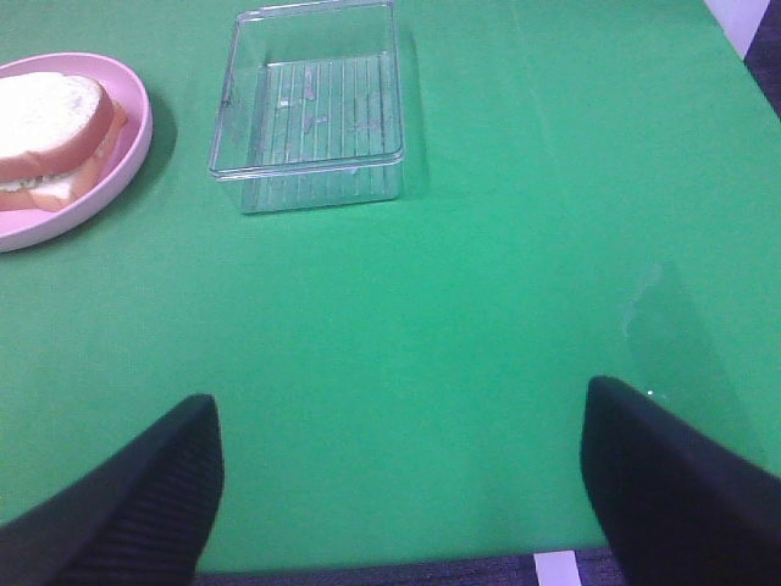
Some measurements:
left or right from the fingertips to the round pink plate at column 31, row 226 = left
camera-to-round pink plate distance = 39 cm
